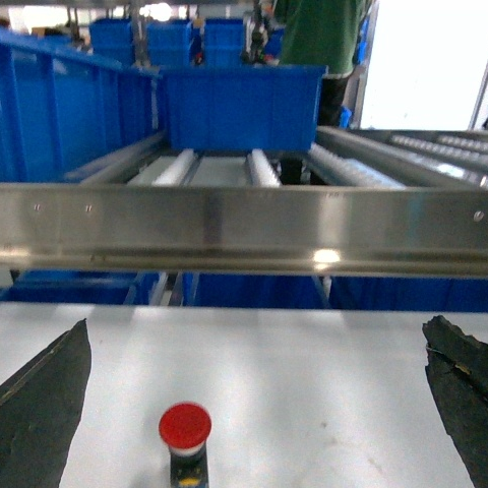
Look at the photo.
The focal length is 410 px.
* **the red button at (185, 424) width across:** 4cm.
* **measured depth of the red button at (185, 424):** 30cm.
